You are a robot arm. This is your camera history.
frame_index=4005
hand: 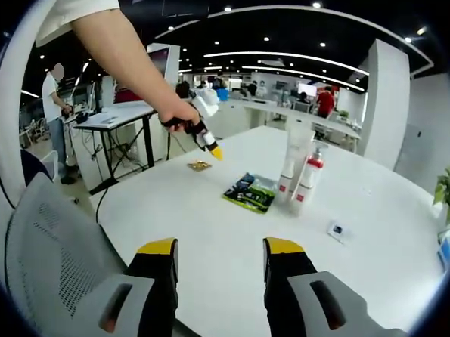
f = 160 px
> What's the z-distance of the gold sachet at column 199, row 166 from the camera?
1.7 ft
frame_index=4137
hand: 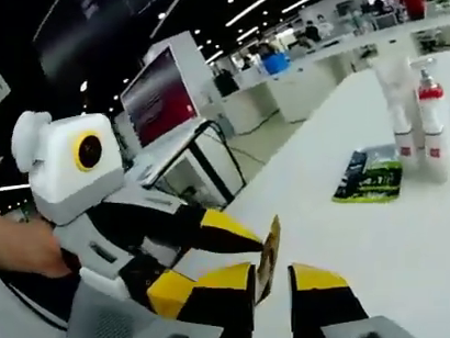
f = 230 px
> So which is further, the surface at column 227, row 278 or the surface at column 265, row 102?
the surface at column 265, row 102
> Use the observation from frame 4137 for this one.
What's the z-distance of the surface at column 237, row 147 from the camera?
11.8 ft
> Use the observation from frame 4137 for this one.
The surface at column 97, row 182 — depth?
0.5 ft
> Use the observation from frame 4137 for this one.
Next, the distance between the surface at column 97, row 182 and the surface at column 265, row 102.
13.1 ft
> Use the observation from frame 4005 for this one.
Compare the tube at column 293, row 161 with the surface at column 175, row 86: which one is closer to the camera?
the tube at column 293, row 161
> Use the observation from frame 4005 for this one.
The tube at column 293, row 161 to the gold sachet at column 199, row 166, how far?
1.0 ft
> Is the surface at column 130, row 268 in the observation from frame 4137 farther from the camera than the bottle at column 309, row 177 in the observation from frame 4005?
no
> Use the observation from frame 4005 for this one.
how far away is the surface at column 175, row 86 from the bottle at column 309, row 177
13.1 ft
